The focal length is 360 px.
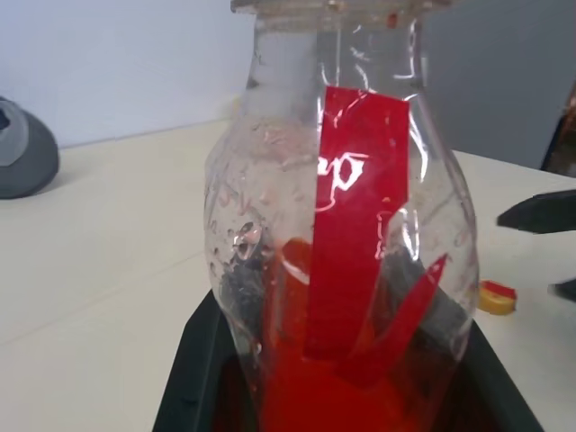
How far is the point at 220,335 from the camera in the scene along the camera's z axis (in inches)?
2.59

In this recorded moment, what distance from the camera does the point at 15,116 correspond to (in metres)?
0.396

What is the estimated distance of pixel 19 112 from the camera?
1.304ft

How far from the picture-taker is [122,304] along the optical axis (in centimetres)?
27.0

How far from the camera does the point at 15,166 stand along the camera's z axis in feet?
1.234

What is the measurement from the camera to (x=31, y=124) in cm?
38.4
